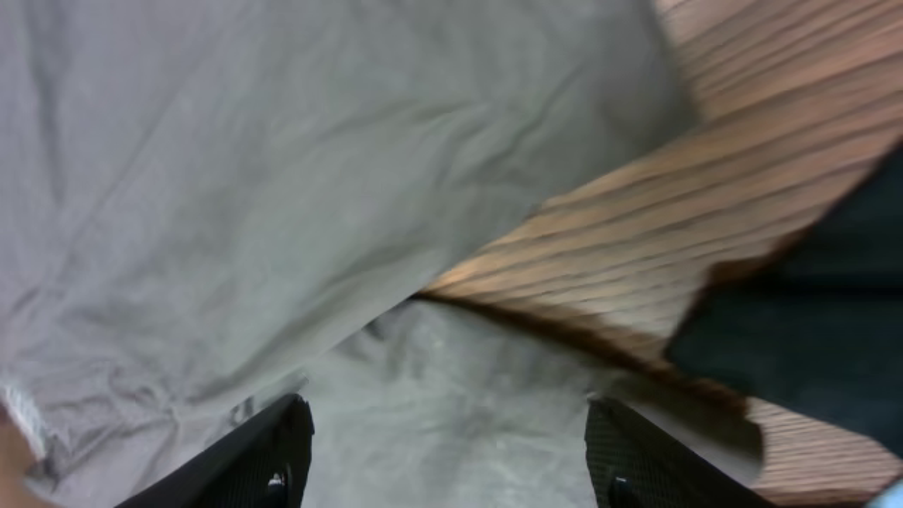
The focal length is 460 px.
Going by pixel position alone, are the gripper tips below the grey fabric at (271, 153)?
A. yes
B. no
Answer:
A
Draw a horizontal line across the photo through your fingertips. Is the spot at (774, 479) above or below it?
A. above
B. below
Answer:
B
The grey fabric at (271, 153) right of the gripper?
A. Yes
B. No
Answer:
B
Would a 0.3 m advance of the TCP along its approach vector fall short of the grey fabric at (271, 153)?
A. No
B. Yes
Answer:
A
